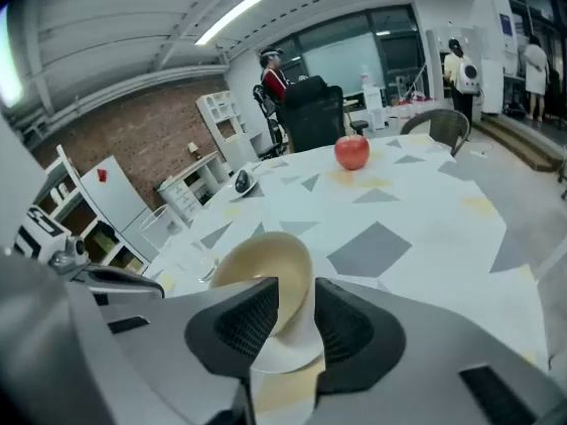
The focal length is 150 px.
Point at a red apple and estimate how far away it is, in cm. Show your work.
Location: (351, 152)
Edge pixels: (334, 153), (369, 153)
Apparent span = 369 - 334 = 35 px
Physical span: about 7.4 cm
Depth = focal length * physical span / apparent span = 150 * 7.4 / 35 = 31.7 cm
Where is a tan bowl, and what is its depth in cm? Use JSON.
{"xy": [266, 260], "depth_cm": 17.8}
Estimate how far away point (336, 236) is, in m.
0.207
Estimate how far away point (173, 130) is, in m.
2.316
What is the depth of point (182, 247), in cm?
18.2
